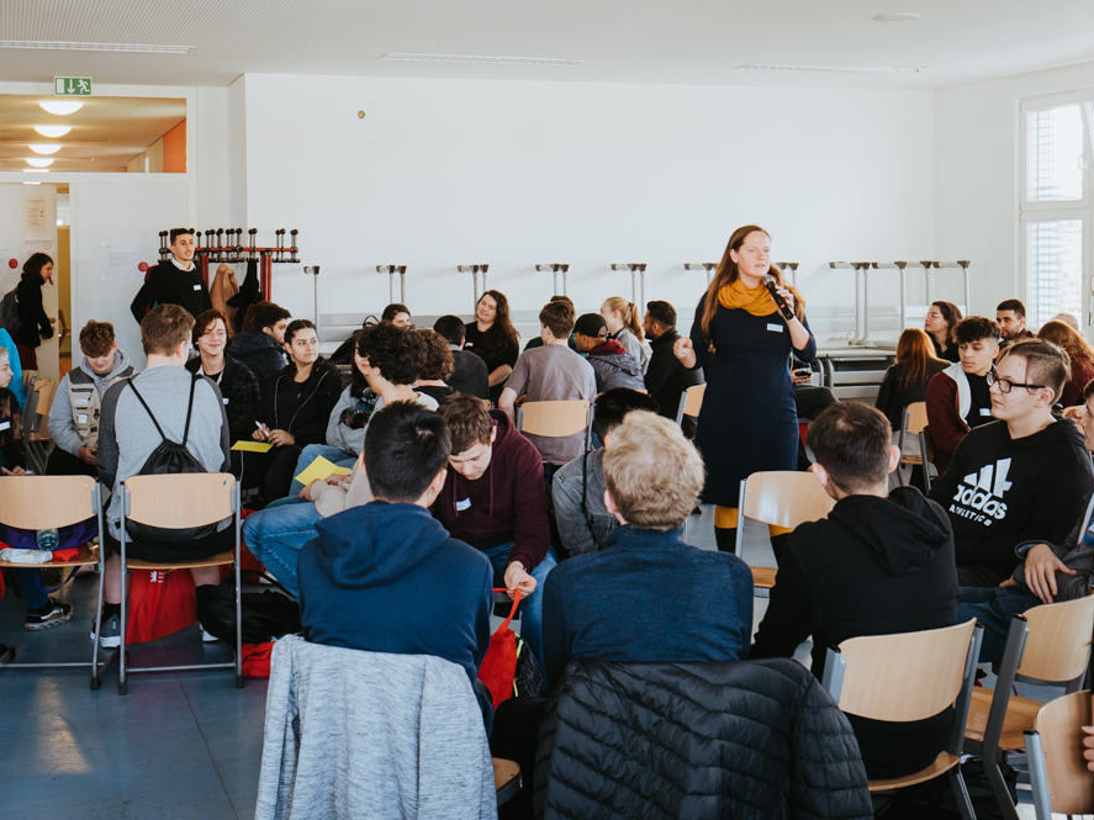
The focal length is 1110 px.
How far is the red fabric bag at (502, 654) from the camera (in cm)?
287.3
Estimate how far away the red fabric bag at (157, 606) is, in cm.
434.4
